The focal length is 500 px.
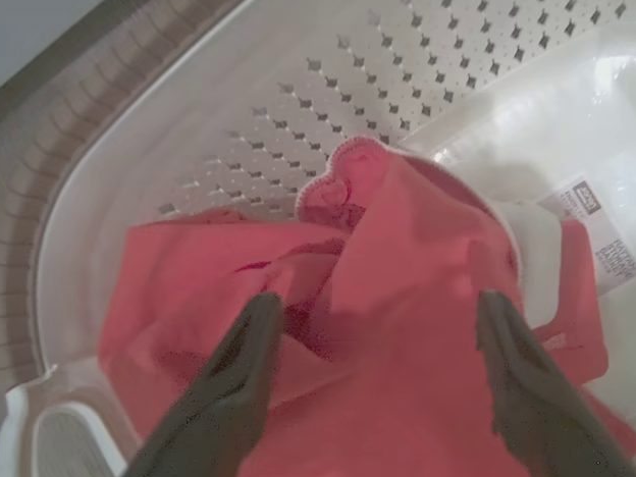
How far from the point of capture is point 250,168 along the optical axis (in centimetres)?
19.3

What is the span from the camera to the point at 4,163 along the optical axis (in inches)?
15.31

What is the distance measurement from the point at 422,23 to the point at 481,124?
0.088 meters

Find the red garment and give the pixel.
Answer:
(377,384)

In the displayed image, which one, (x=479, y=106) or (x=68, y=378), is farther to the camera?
(x=479, y=106)

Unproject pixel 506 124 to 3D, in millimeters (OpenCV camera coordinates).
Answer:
(93, -57, 240)

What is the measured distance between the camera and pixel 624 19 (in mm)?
181

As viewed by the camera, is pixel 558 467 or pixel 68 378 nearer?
pixel 558 467

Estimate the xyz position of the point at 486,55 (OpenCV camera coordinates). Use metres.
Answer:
(0.066, -0.072, 0.191)

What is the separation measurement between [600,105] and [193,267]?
0.199 m

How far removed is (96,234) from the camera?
17.8cm

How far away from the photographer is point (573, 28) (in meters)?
0.185

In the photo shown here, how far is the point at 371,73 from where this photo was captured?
0.181 m

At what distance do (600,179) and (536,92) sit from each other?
0.180ft

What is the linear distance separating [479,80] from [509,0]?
0.148 feet

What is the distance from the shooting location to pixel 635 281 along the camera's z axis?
228 mm

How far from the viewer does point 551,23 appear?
7.06 inches

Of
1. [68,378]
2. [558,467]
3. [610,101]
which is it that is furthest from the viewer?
[610,101]
